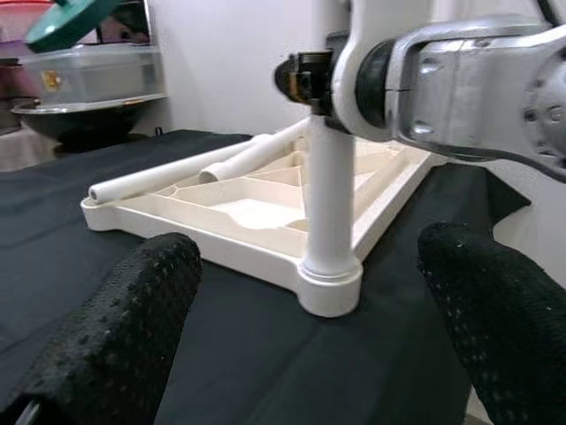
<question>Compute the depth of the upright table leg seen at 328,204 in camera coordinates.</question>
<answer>around 27.1 centimetres</answer>
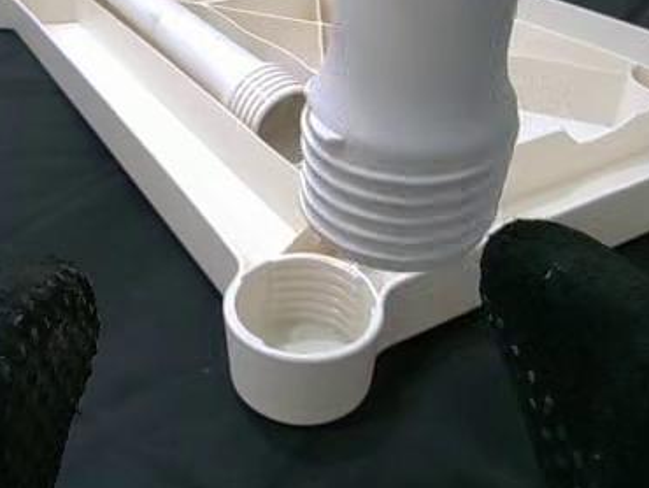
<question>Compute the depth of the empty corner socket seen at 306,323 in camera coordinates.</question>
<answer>around 27.7 centimetres</answer>
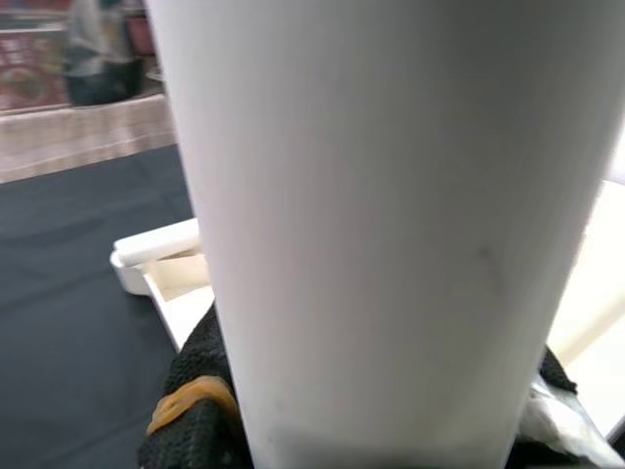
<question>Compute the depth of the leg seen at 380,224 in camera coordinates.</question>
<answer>around 4.4 centimetres</answer>
